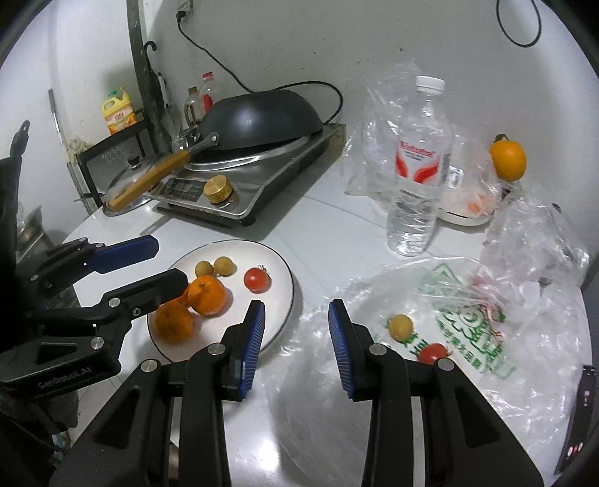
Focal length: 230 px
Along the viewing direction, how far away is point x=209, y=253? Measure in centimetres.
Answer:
29.6 centimetres
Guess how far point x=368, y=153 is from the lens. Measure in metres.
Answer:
0.316 metres
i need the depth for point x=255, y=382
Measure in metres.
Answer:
0.188 metres
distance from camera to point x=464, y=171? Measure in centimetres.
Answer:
28.1 centimetres
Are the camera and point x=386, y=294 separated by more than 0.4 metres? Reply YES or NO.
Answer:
NO
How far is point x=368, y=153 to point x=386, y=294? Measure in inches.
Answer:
8.4 inches
